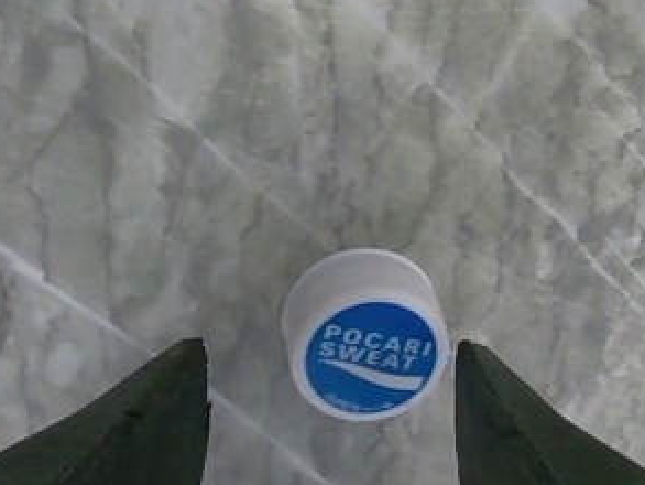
How much is the distance from the blue-topped bottle cap at pixel <368, 333> to the point at <34, 40>? Tell me briefly. Answer none if you can't see it.
Just about 74 mm.
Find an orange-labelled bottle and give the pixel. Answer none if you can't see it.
none
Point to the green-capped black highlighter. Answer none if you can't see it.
none
